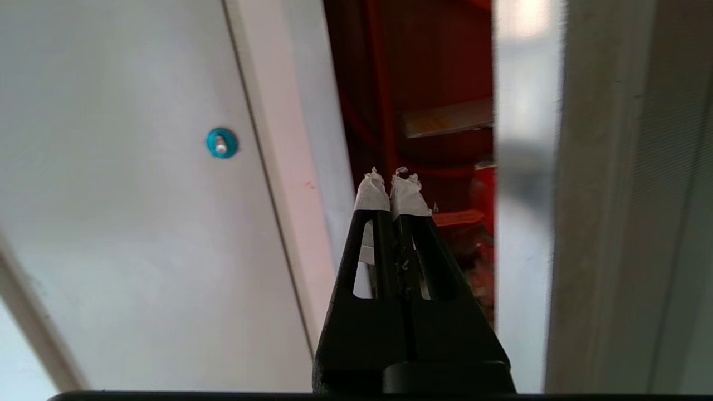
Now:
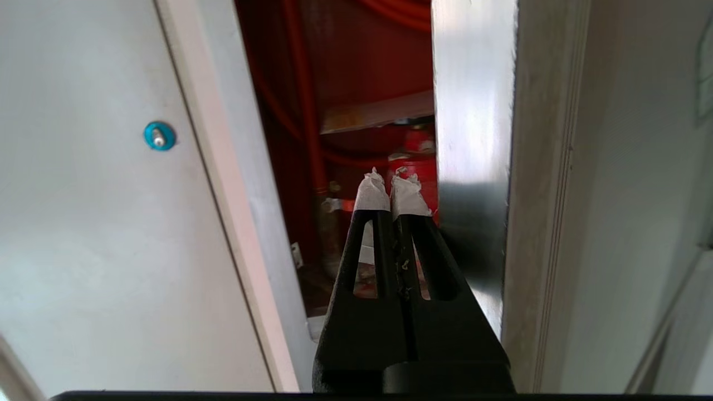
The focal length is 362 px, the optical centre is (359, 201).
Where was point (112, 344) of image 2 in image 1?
[165, 355]
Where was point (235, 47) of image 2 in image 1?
[320, 41]
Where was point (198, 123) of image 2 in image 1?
[261, 129]
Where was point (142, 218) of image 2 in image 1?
[200, 228]
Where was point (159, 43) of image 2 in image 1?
[225, 45]
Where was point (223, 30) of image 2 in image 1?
[307, 22]
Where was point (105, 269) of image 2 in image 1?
[162, 278]
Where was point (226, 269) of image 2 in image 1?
[283, 284]
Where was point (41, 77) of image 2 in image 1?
[111, 83]
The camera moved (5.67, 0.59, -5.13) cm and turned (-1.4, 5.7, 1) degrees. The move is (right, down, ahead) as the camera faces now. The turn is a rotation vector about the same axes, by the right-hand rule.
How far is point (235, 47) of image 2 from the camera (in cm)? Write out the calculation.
Match in image 1: (320, 41)
Lens distortion: small
Corrected for the turn = (320, 41) rotated by (1.4, -5.7, -1) degrees = (279, 29)
Shift in x = 279 - 235 = 44 px
Pixels from centre = 279 - 359 = -80 px
Depth = (focal length * move right - pixels from centre * move ahead) / shift = (362 * 5.67 - (-80) * (-5.13)) / 44 = (2052.54 - 410.4) / 44 = 1642.14 / 44 = 37.3 cm
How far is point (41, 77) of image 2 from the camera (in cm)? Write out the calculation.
Match in image 1: (111, 83)
Lens distortion: small
Corrected for the turn = (111, 83) rotated by (1.4, -5.7, -1) degrees = (49, 68)
Shift in y = 68 - 77 = -9 px, too small to triangulate
Depth by eye ≈ 55.7 cm
